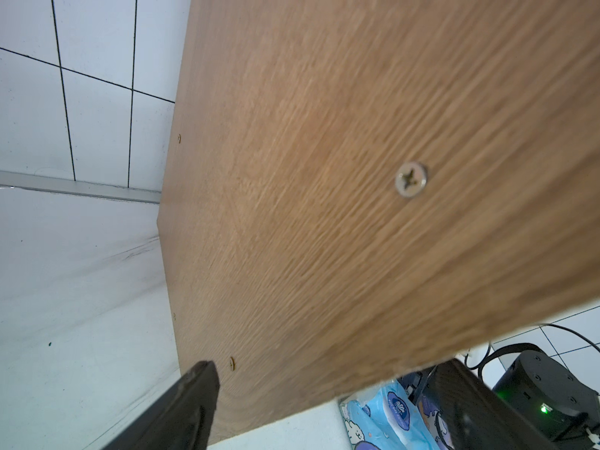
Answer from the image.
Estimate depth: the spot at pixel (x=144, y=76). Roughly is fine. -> About 0.29m
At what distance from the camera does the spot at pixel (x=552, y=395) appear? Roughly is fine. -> About 0.20m
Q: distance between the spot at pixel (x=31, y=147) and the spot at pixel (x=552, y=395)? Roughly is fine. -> About 0.58m
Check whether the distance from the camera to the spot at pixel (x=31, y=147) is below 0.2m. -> Nope
